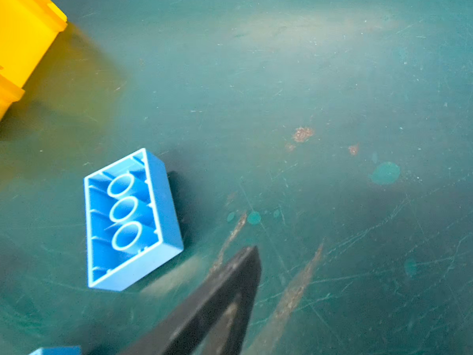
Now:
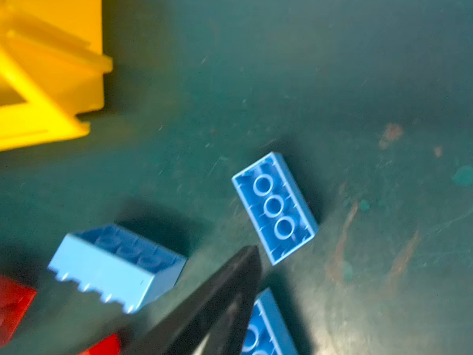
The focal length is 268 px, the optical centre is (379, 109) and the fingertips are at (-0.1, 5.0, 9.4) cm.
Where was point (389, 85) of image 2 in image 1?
[304, 93]
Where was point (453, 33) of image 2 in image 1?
[372, 48]
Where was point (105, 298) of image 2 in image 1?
out of view
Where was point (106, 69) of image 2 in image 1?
[14, 98]
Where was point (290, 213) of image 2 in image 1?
[141, 218]
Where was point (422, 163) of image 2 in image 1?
[334, 164]
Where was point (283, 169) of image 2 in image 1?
[152, 167]
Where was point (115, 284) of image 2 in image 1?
out of view
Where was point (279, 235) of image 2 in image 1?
[116, 245]
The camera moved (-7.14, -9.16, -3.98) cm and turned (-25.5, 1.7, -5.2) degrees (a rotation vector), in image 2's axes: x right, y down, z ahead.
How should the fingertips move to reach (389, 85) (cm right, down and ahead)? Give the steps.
Match in image 1: (304, 93)
Lens distortion: small
With the camera's turn undone = (304, 93) rotated by (25.5, -1.7, 5.2) degrees = (292, -49)
Disparity in y = -49 - 85 = -134 px
Pixels from centre = -49 - 109 = -158 px
Depth = (focal length * move down - pixels from centre * move ahead) / disparity = (268 * (-9.16) - (-158) * (-3.98)) / (-134) = (-2454.88 - 628.84) / (-134) = -3083.72 / (-134) = 23.0 cm
Right of the camera ~ 0.9 cm
Down from the camera ~ -1.9 cm
Offset = (right, down, depth) - fingertips = (0.9, -1.9, 23.0) - (-0.1, 5.0, 9.4) = (1.0, -6.9, 13.6) cm
Between the fingers? no
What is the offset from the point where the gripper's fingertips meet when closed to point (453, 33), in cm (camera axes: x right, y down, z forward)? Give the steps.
Match in image 1: (372, 48)
Lens distortion: small
With the camera's turn undone = (372, 48) rotated by (25.5, -1.7, 5.2) degrees = (375, -104)
Disparity in y = -104 - 33 = -137 px
Pixels from centre = -104 - 109 = -213 px
Depth = (focal length * move down - pixels from centre * move ahead) / disparity = (268 * (-9.16) - (-213) * (-3.98)) / (-137) = (-2454.88 - 847.74) / (-137) = -3302.62 / (-137) = 24.1 cm
Right of the camera ~ 6.6 cm
Down from the camera ~ -6.3 cm
Offset = (right, down, depth) - fingertips = (6.6, -6.3, 24.1) - (-0.1, 5.0, 9.4) = (6.7, -11.3, 14.7) cm
Between the fingers? no
